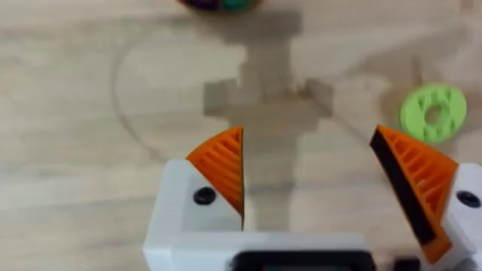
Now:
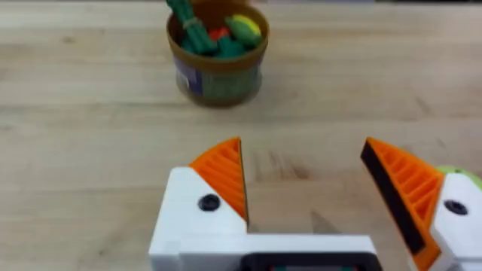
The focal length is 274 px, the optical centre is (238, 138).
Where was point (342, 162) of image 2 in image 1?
[355, 218]
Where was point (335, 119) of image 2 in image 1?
[350, 182]
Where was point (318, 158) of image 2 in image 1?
[335, 213]
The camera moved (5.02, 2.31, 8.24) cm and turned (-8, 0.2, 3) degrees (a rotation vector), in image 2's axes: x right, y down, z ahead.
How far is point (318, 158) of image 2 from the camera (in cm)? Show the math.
In image 1: (335, 213)
Lens distortion: small
With the camera's turn undone = (335, 213) rotated by (8, -0.2, -3) degrees = (334, 168)
Parallax in x = 334 - 318 = 16 px
Pixels from centre = 334 - 238 = 96 px
Depth = (focal length * move right - pixels from centre * move ahead) / parallax = (274 * 5.02 - 96 * 8.24) / 16 = (1375.48 - 791.04) / 16 = 584.44 / 16 = 36.5 cm
